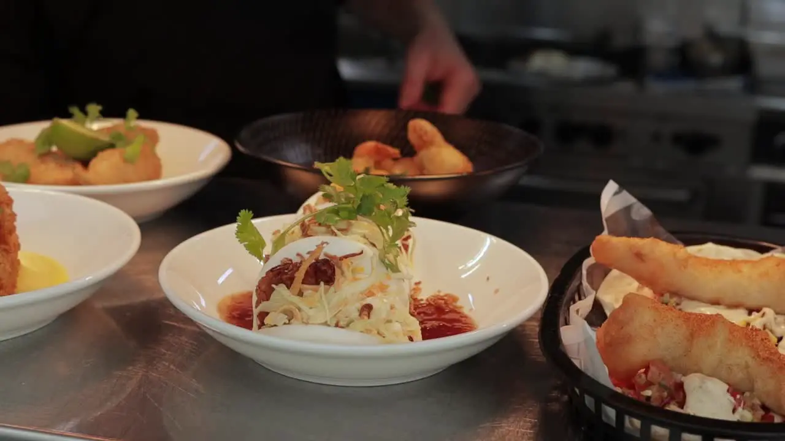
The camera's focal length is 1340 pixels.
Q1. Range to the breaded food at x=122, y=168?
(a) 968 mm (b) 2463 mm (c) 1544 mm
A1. (a) 968 mm

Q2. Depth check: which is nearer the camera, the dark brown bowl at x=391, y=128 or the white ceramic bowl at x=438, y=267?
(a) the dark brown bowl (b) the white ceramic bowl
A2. (b) the white ceramic bowl

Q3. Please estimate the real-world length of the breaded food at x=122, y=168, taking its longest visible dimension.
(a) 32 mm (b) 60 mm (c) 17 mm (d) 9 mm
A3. (b) 60 mm

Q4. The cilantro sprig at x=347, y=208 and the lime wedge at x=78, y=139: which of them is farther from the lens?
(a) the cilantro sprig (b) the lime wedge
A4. (b) the lime wedge

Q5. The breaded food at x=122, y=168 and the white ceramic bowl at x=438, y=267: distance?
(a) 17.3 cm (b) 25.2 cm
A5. (b) 25.2 cm

